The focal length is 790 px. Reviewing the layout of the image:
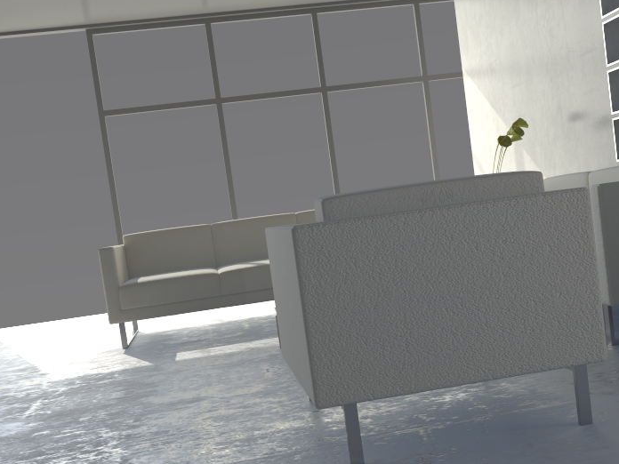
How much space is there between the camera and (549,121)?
4.95m

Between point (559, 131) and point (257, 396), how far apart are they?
2.92m

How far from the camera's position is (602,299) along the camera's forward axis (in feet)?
9.32

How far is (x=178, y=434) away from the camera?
2.41m

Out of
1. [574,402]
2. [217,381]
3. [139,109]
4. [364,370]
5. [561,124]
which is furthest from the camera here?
[139,109]

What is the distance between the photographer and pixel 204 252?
5176 mm

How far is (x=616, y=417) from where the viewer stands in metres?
1.98

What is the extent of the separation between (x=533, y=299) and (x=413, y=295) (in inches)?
11.9

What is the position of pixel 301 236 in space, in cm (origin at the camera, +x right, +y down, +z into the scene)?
(-2, 1, 184)

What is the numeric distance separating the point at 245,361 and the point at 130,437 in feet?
3.77

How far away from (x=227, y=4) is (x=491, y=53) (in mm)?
2404

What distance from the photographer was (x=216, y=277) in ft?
15.1

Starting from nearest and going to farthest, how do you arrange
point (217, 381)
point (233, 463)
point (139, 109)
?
point (233, 463), point (217, 381), point (139, 109)

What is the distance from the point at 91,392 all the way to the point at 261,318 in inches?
74.3

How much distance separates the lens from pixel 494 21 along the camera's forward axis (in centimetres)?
562

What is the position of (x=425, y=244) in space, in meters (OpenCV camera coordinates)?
(0.28, 0.03, 1.88)

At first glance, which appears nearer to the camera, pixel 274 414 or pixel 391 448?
pixel 391 448

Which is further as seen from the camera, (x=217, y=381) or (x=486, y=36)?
(x=486, y=36)

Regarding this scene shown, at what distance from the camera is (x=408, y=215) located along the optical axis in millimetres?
1874

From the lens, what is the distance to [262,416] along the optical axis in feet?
8.18

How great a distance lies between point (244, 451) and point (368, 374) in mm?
494

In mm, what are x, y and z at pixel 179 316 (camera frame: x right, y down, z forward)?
(-985, 637, 5960)

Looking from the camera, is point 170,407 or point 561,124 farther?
point 561,124
